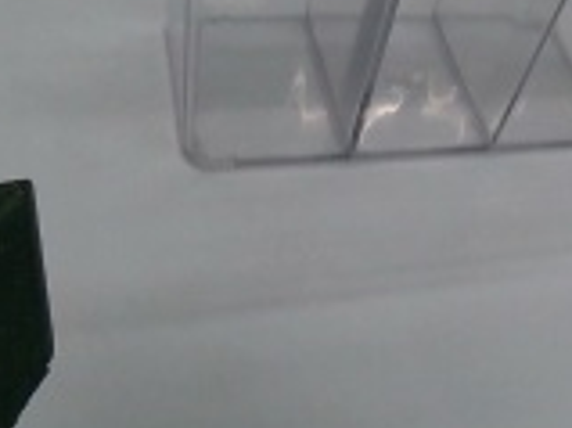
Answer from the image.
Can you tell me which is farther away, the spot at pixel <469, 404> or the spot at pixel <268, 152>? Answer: spot at pixel <268, 152>
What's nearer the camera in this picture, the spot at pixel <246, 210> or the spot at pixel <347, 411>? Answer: spot at pixel <347, 411>
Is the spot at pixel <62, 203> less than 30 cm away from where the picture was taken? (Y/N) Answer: Y
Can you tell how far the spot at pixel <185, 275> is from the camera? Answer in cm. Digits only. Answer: 18.1
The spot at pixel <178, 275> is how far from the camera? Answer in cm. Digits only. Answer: 18.1
